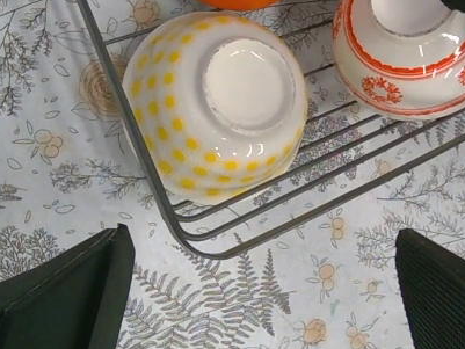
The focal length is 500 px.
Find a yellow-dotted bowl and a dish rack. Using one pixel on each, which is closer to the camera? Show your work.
Yellow-dotted bowl: pixel (212, 84), depth ≈ 26.2 cm
Dish rack: pixel (356, 143), depth ≈ 38.4 cm
Compare the depths: 26.2 < 38.4
Answer: yellow-dotted bowl
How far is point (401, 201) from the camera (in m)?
0.401
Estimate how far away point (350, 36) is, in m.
0.304
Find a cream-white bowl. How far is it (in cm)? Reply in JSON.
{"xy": [418, 52], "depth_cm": 28.1}
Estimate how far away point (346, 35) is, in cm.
30.7
